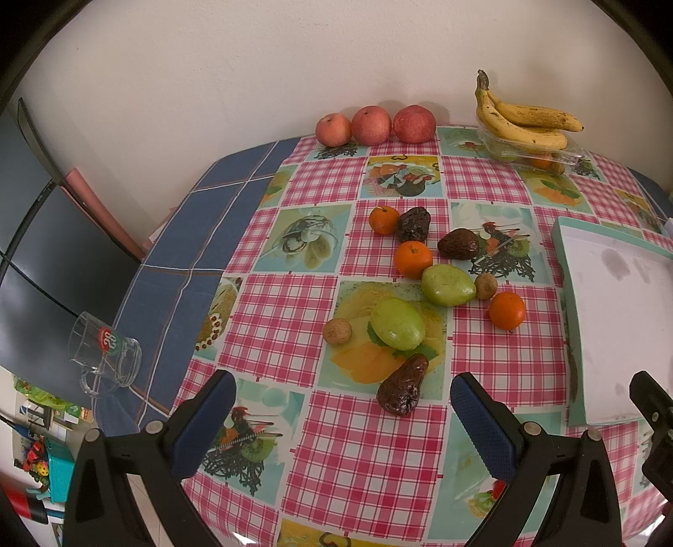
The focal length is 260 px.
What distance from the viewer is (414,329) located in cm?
20.7

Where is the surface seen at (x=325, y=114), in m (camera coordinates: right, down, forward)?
(-0.033, -0.395, 0.461)

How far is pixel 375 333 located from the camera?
0.222 m

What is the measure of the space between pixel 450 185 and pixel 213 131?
23.57 inches

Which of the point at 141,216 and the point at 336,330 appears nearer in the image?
the point at 336,330

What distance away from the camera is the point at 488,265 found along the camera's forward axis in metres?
0.247

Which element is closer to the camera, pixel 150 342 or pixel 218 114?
pixel 150 342

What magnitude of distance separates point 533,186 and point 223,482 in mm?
537

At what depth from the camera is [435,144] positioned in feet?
1.263

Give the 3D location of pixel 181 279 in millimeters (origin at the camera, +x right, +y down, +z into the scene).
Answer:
(-258, -27, 362)

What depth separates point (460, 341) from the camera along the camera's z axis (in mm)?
218

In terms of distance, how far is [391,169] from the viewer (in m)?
0.357

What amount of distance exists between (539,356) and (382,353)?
0.511 feet

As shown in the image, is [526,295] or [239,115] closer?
[526,295]

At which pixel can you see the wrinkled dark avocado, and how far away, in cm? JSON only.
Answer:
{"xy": [403, 389], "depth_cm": 18.5}

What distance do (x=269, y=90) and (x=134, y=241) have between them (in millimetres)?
1213

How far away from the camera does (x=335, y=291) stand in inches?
10.93

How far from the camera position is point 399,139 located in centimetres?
41.5
